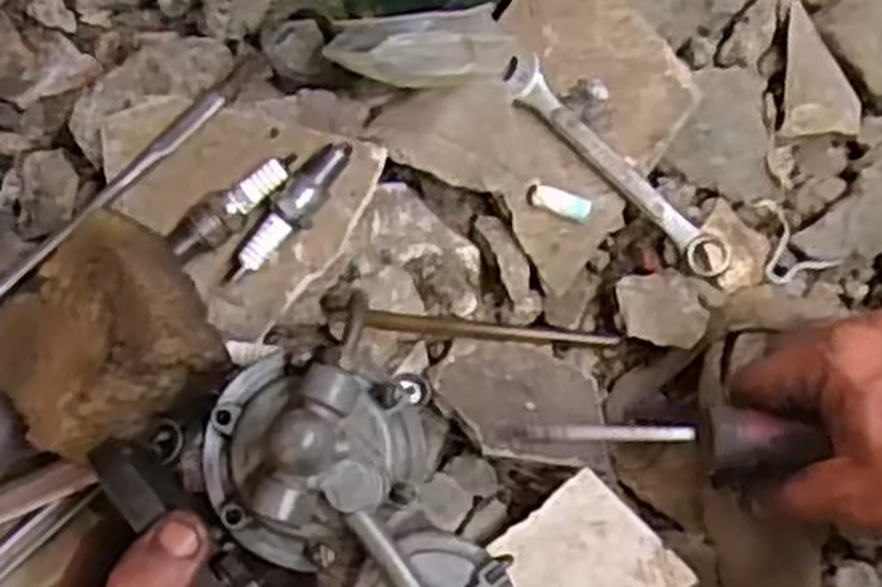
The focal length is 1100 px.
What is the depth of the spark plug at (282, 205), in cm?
47.3
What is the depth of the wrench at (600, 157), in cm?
50.4
